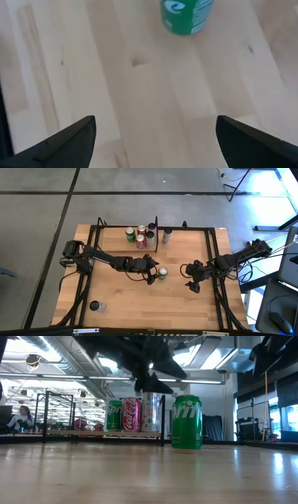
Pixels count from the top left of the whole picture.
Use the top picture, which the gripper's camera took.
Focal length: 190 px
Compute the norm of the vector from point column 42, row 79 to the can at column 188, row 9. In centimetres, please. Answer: 25.5 centimetres
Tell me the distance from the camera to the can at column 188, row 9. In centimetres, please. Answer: 20.3 centimetres
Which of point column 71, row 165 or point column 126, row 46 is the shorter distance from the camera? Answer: Point column 71, row 165
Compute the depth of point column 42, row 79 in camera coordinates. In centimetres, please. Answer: 31.3 centimetres
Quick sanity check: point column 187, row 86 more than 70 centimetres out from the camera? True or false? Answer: False
